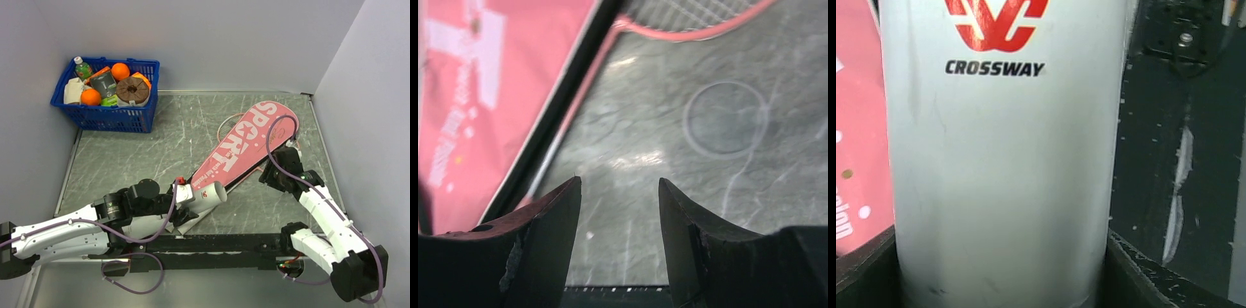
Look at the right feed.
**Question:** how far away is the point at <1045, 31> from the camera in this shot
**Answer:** around 82 millimetres

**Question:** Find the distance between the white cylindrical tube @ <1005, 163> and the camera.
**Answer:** around 86 millimetres

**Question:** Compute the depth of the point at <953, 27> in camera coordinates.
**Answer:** around 80 millimetres

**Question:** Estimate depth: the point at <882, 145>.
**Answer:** around 317 millimetres

